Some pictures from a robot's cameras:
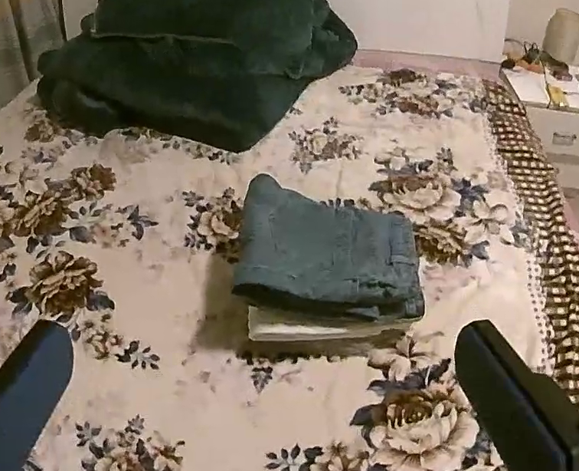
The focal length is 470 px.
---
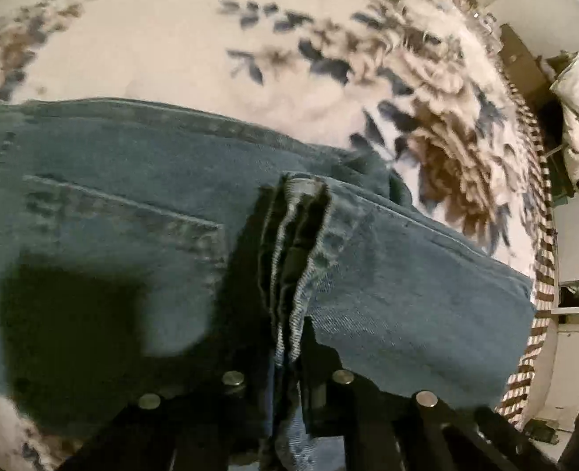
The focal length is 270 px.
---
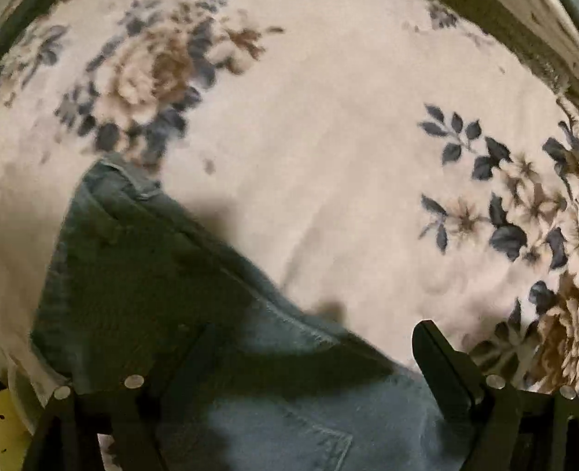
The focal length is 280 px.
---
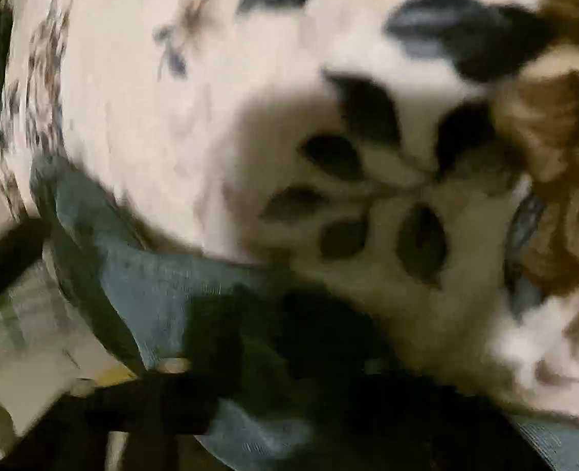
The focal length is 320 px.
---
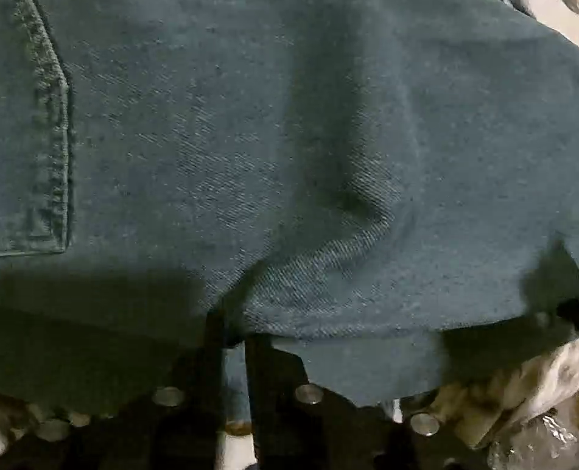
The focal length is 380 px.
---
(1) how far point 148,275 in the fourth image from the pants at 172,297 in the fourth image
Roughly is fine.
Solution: 1 inch
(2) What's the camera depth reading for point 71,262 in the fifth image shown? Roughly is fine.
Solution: 4 inches
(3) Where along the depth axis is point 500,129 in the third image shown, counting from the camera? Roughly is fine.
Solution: 8 inches
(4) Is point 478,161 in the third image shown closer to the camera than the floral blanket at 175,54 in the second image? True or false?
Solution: False
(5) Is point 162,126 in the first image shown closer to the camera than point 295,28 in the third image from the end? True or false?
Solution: False
